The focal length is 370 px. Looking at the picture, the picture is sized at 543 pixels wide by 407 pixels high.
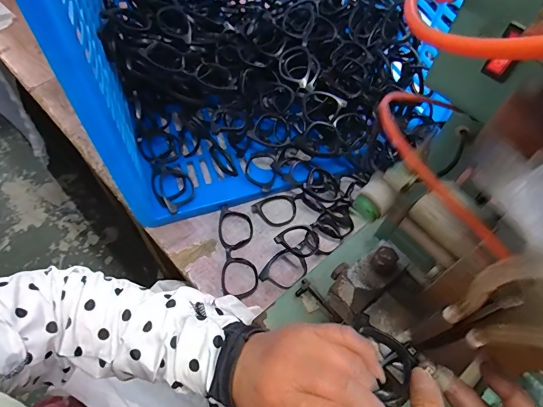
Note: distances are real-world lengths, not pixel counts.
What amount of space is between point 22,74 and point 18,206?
2.909 ft

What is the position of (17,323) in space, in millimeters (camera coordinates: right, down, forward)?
(-185, 87, 271)

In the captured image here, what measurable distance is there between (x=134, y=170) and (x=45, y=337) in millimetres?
232

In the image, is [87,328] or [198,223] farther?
[198,223]

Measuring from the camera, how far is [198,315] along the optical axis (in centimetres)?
29.9

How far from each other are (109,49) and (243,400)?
477 millimetres

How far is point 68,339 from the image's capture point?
29.7cm

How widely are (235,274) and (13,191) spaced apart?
131.3 cm

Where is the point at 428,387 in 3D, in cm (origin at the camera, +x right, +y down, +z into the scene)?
(10.4, 12.1, 24.6)

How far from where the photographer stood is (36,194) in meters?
1.424

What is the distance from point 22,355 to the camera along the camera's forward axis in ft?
0.884

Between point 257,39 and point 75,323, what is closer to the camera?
point 75,323

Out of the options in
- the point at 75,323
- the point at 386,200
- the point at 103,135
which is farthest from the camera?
the point at 103,135

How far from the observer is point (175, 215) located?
0.519 m

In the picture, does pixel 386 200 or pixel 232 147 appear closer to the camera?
pixel 386 200

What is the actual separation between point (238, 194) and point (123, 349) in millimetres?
288

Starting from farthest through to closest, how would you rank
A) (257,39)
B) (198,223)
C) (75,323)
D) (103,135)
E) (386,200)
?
(257,39) → (198,223) → (103,135) → (75,323) → (386,200)

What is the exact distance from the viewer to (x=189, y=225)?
20.96 inches

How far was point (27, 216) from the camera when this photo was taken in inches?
52.55

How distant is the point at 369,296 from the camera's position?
29.9cm

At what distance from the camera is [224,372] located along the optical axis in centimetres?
27.6

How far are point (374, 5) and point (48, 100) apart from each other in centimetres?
55.7

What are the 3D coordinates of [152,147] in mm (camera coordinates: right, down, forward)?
(-180, -84, 561)
